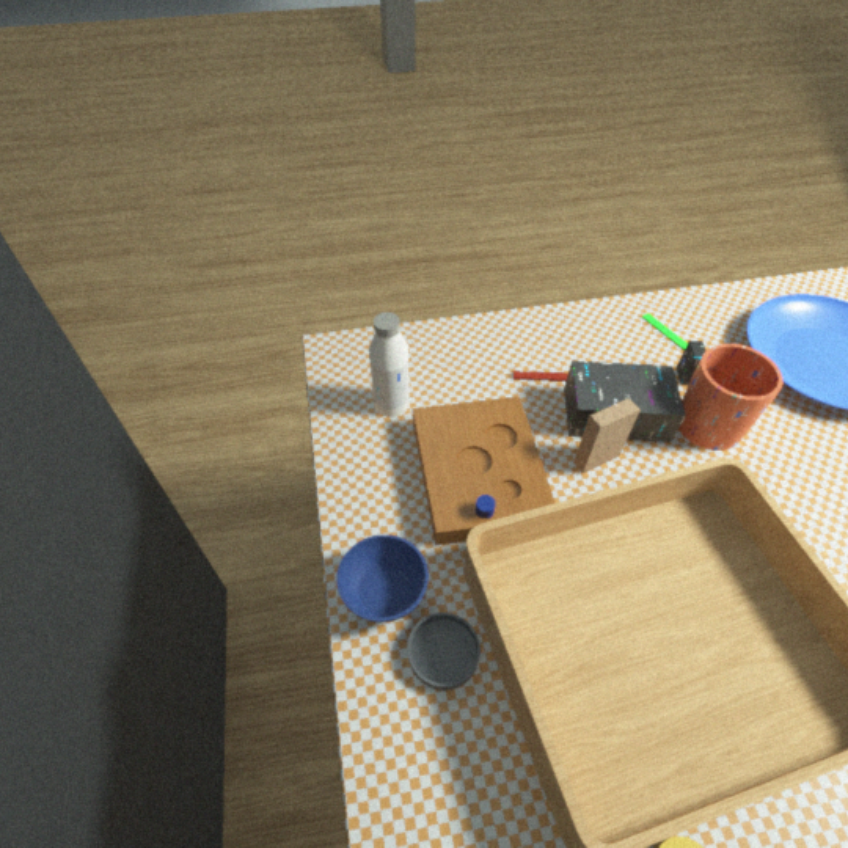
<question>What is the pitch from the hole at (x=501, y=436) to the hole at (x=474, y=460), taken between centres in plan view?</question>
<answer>5.0 cm</answer>
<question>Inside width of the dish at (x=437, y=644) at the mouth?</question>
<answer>6.6 cm</answer>
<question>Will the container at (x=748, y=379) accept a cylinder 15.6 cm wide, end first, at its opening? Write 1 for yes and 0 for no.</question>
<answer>0</answer>
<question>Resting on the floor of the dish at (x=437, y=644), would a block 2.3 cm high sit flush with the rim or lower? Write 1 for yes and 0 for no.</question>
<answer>0</answer>
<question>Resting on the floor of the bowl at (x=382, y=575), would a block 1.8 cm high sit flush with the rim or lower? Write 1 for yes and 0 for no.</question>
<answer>1</answer>
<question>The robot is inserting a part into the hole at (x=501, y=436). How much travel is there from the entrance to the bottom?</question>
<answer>0.6 cm</answer>
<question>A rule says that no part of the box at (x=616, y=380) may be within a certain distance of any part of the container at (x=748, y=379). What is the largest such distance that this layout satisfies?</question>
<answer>1.0 cm</answer>
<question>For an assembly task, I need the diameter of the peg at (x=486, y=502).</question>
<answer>2.1 cm</answer>
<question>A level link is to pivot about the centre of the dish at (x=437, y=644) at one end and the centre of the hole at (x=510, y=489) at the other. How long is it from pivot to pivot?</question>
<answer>18.9 cm</answer>
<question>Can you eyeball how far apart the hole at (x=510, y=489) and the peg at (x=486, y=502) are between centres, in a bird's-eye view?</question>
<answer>4.2 cm</answer>
